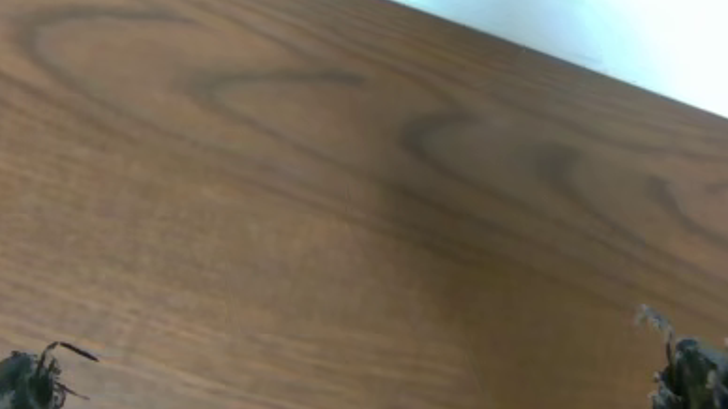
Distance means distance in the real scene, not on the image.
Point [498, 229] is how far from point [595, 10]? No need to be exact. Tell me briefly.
As the crow flies, point [595, 10] to point [498, 229] is 15 centimeters.
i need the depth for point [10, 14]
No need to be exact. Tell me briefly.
Point [10, 14] lies at roughly 35 centimeters from the camera.
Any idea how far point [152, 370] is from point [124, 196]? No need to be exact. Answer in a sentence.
The actual distance between point [152, 370] and point [124, 196] is close to 10 centimeters.
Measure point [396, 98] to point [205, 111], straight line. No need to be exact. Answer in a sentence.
Measured in 3D, the distance from point [396, 98] to point [205, 111] is 12 centimeters.
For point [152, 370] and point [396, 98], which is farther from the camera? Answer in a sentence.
Between point [152, 370] and point [396, 98], the one lying at greater depth is point [396, 98].
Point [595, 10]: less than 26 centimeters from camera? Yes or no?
No.
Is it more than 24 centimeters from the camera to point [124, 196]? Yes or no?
Yes.
